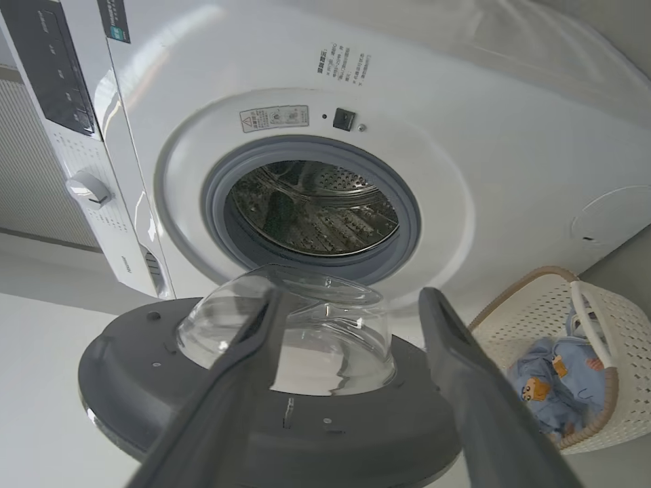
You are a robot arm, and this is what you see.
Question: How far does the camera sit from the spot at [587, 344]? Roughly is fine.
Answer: 413 mm

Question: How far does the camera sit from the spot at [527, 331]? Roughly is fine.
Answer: 564 mm

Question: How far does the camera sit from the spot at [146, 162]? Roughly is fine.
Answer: 430 mm

